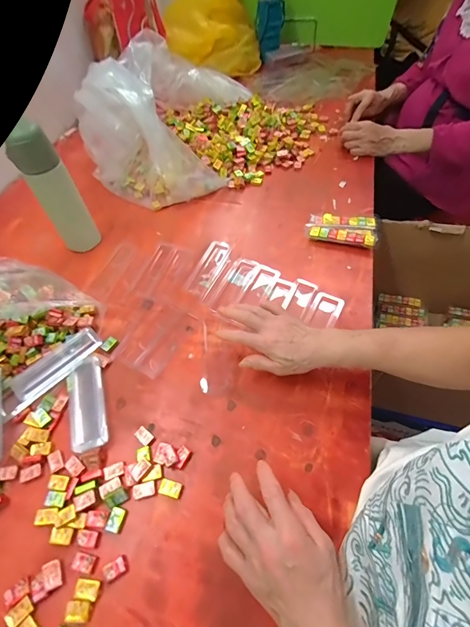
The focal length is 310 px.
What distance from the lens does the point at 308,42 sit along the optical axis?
1.203 m

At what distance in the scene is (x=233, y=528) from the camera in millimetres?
301

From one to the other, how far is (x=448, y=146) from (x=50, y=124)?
1.114 m

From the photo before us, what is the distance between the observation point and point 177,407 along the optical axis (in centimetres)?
45.7

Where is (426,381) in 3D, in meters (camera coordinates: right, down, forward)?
(0.244, 0.086, 0.395)

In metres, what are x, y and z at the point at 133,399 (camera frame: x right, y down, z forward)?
(-0.154, 0.130, 0.471)

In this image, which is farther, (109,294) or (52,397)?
(109,294)

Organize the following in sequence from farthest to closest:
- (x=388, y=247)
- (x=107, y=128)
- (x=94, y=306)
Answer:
(x=388, y=247)
(x=107, y=128)
(x=94, y=306)

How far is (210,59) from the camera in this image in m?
1.029

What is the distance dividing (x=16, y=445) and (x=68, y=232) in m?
0.390

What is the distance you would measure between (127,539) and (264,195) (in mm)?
667

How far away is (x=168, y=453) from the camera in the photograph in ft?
1.341

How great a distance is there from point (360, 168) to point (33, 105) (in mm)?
957

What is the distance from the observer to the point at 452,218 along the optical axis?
1037 mm

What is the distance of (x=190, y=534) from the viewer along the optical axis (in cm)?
36.9

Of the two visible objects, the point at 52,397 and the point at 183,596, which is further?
the point at 52,397

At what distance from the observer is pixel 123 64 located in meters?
0.723

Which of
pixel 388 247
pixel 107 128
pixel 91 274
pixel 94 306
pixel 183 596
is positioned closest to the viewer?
pixel 183 596

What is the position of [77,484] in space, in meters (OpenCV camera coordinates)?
(-0.201, 0.218, 0.396)

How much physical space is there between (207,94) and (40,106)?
1.649 feet

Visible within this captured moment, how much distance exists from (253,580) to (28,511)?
0.973ft

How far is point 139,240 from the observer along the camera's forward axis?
654 millimetres
